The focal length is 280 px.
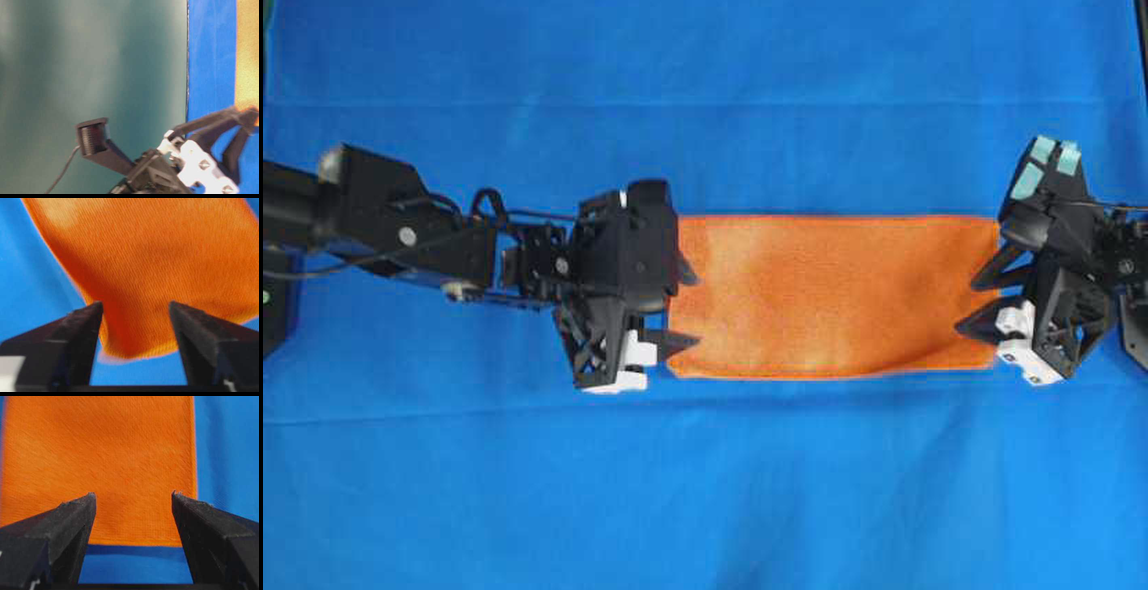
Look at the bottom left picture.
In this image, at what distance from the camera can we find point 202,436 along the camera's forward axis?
0.753 feet

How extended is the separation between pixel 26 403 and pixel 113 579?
0.157 metres

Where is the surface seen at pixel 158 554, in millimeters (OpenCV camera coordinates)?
(21, 46, 208)

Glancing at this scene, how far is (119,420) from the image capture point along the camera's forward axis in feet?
0.744

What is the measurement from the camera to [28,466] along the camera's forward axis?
0.703 ft

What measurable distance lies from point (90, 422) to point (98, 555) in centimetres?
10.7

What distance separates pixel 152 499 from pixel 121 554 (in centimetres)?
4.8

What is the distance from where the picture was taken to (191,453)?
0.225 meters

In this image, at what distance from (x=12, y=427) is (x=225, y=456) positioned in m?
0.175

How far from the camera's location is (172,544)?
0.209 meters

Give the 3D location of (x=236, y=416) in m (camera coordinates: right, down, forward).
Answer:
(0.091, -0.065, 0.235)

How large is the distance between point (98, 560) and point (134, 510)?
0.152ft

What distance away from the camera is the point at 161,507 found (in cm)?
21.4

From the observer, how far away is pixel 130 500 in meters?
0.214

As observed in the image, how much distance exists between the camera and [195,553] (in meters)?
0.126

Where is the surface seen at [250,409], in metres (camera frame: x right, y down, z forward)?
(0.104, -0.072, 0.237)

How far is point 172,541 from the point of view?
0.209 meters

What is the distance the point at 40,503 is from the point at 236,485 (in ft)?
0.509
